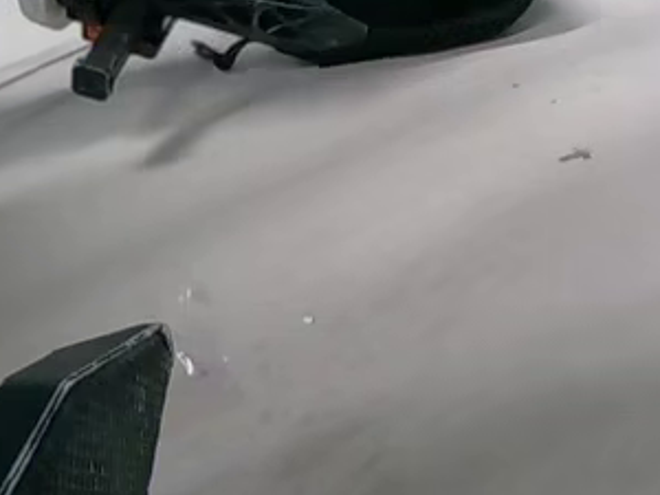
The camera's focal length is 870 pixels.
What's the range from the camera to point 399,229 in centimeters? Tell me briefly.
Roughly 23.3 cm from the viewpoint.

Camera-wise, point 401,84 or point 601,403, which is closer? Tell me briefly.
Point 601,403 sits closer.

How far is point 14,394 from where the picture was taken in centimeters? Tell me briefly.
I'd say 7.6 cm.

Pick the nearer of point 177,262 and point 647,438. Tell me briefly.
Point 647,438 is nearer the lens.

